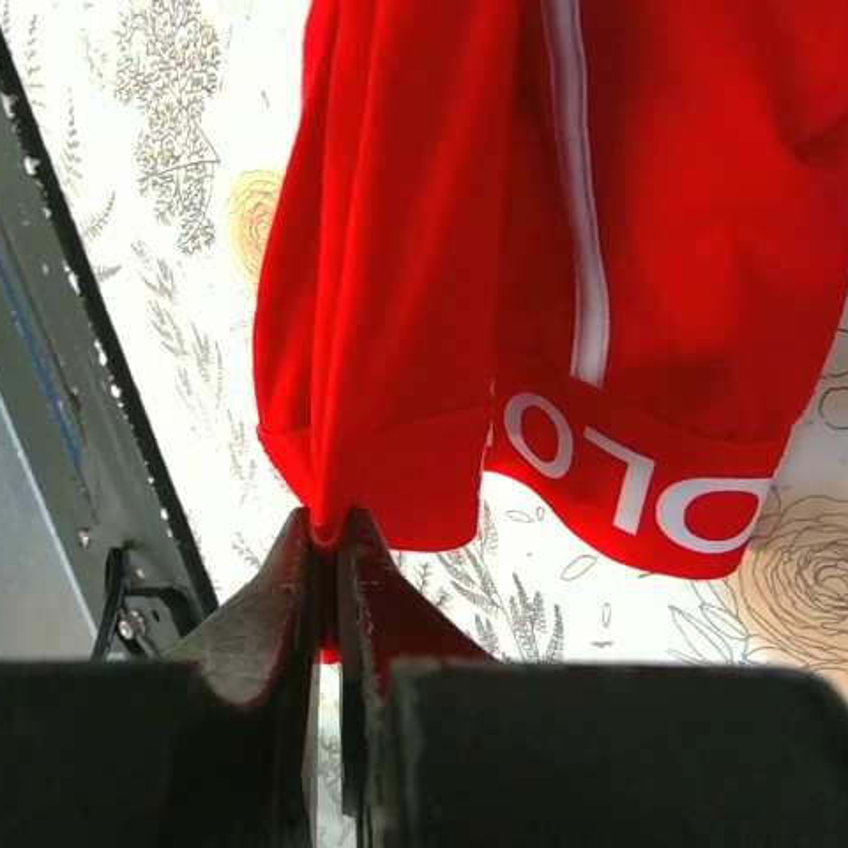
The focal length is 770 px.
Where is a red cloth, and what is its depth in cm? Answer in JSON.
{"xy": [555, 274], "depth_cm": 15.0}
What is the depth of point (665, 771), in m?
0.031
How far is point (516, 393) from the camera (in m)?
0.163
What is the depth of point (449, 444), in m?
0.144
